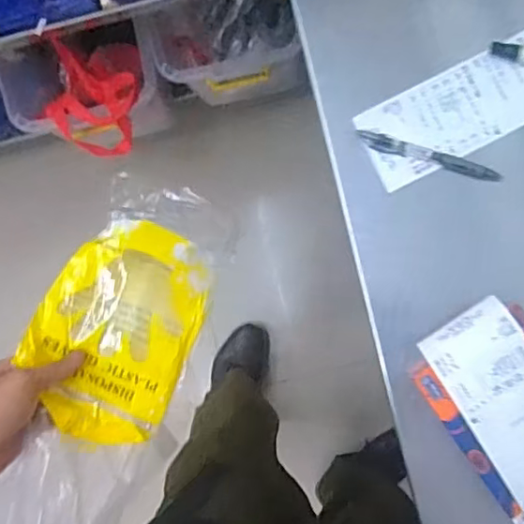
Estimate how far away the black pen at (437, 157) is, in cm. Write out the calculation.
Edges: (357, 136), (502, 179)
Physical span across the view ≈ 13.9 cm
Apparent span = √((502 - 357)² + (179 - 136)²) = 151 px
Focal length ≈ 590 px
Depth = focal length × physical span / apparent span = 590 × 13.9 / 151 = 54.3 cm
